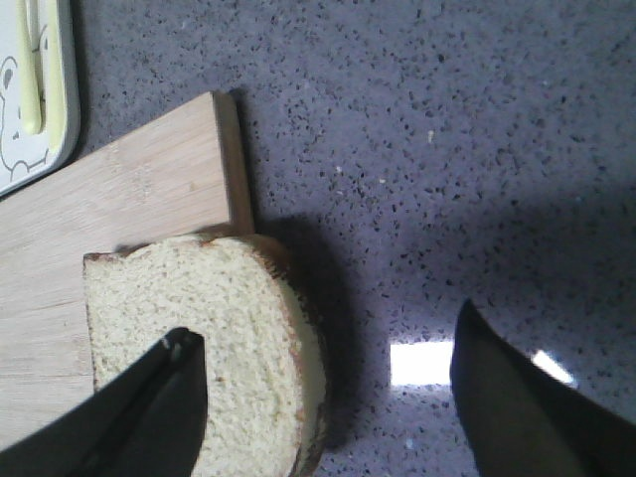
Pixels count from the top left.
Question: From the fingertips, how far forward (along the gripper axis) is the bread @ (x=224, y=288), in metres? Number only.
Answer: 0.084

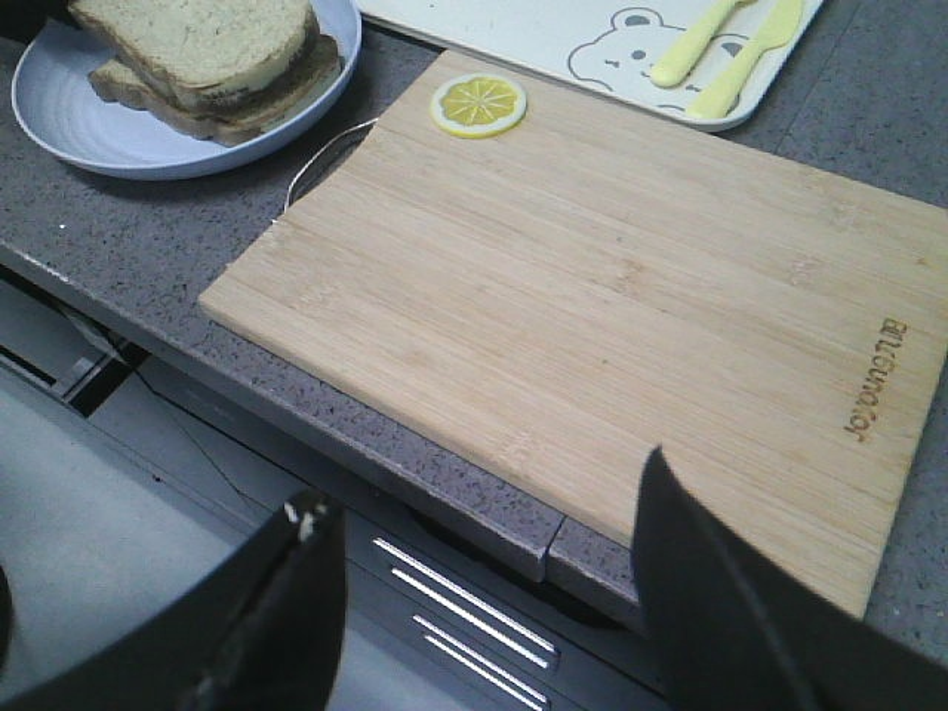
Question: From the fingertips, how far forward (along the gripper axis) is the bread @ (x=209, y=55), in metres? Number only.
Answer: 0.359

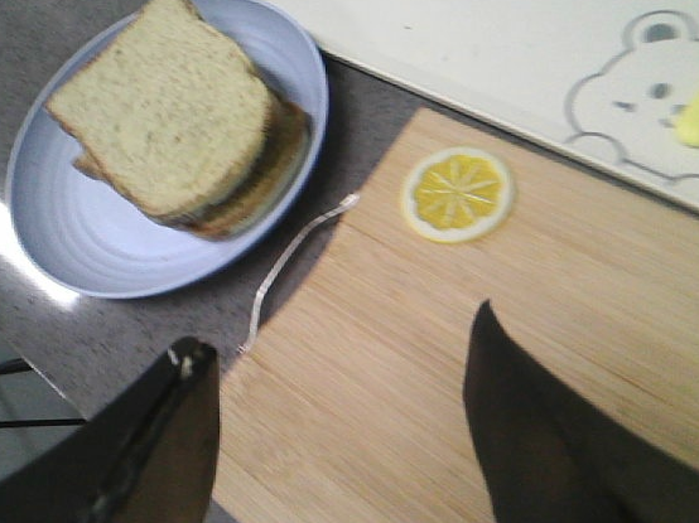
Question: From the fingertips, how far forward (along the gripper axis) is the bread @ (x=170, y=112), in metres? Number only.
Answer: 0.262

